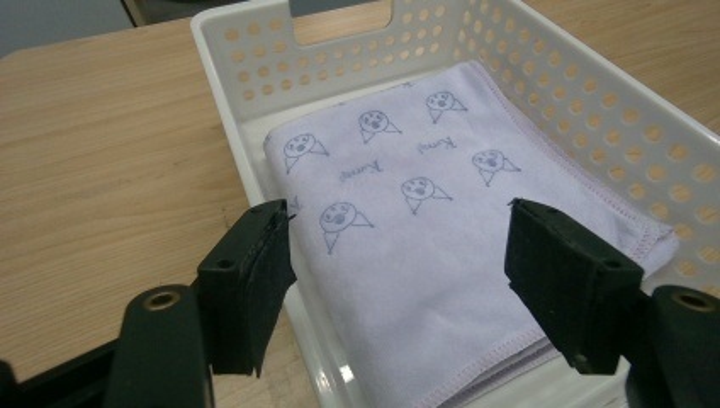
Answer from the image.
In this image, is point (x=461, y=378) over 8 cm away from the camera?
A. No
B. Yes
B
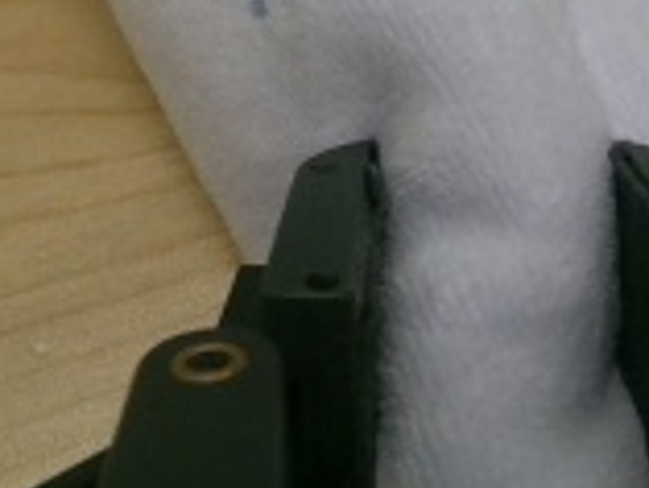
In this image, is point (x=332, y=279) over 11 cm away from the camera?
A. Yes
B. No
B
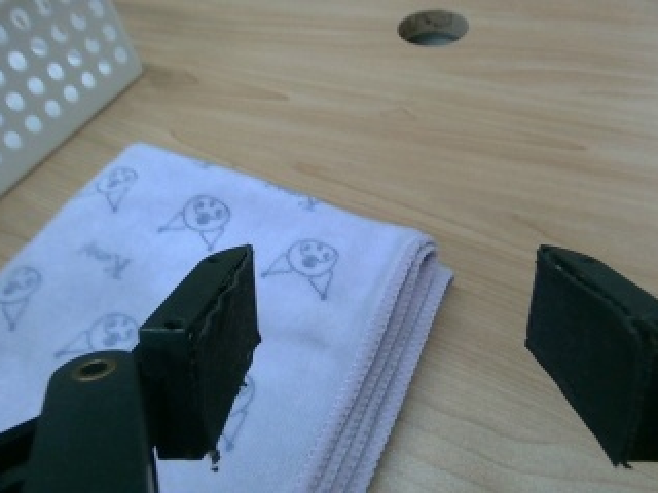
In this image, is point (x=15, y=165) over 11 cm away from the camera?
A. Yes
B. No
A
